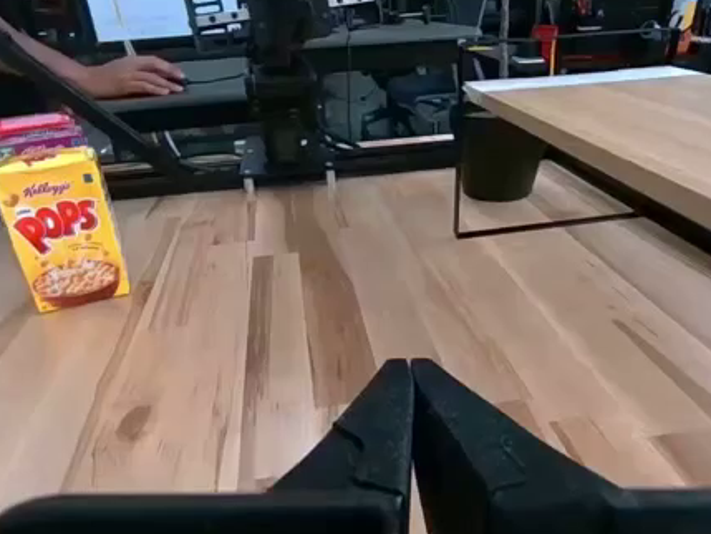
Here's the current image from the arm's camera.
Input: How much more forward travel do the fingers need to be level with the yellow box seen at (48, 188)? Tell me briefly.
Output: Something like 31.3 cm.
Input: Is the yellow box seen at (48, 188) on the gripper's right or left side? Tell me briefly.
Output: Pretty sure it's left.
